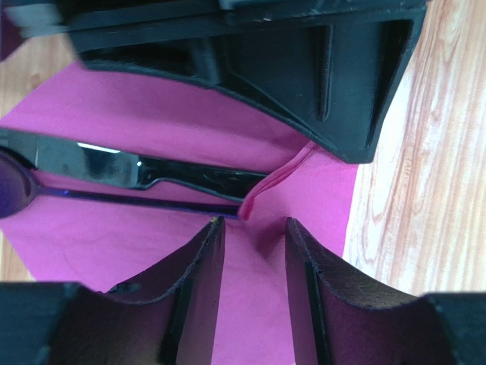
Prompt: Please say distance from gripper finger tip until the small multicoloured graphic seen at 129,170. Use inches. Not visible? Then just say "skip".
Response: skip

